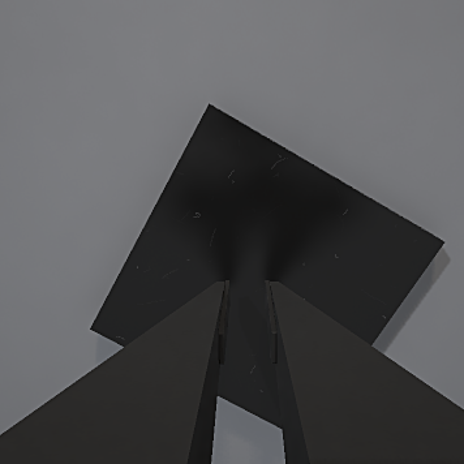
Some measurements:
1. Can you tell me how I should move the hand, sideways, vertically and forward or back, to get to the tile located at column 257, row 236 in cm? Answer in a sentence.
It needs 0.3 centimetres to the right, 1.5 centimetres up and 0.7 centimetres forward.
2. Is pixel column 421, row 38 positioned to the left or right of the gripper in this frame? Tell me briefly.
Right!
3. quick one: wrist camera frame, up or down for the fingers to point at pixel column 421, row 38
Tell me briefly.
Looks like up.
